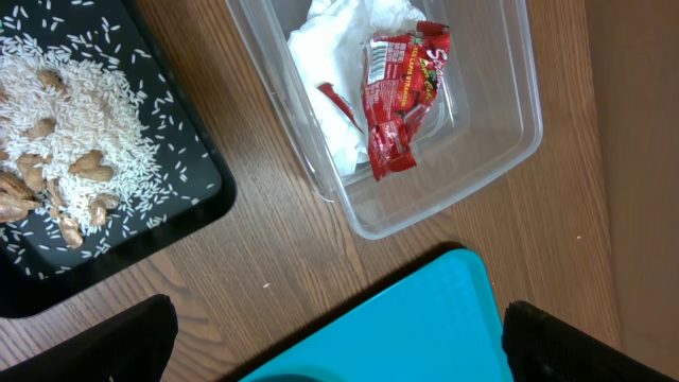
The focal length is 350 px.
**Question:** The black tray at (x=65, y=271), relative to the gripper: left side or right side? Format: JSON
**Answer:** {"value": "left"}

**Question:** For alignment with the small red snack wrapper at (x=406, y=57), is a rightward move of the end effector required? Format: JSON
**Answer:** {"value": true}

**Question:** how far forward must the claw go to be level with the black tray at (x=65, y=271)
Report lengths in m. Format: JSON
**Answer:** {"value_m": 0.147}

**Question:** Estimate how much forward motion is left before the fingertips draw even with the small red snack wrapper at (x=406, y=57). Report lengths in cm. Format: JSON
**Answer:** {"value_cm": 21.6}

